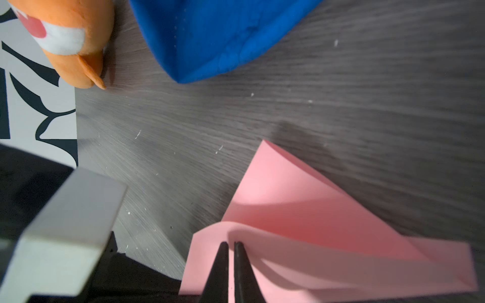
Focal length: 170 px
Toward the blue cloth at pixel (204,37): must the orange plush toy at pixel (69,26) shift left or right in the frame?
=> Right.
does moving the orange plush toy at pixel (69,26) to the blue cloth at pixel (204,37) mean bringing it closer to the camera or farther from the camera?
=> Closer.
